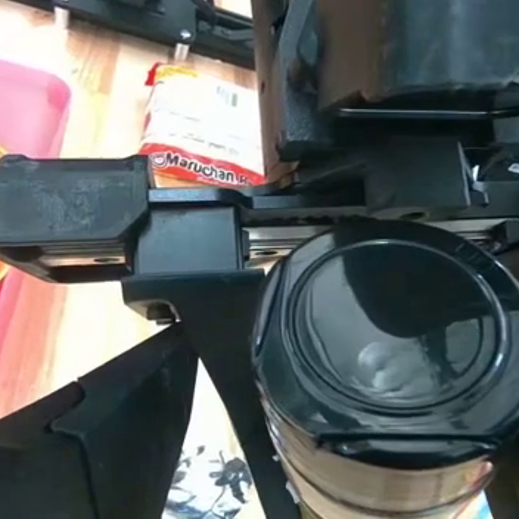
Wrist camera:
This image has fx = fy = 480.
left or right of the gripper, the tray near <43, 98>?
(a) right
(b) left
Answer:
b
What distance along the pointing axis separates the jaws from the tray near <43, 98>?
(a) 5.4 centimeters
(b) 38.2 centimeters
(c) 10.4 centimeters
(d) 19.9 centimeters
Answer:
d
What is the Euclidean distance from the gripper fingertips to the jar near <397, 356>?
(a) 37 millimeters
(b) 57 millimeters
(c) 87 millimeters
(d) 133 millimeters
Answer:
a
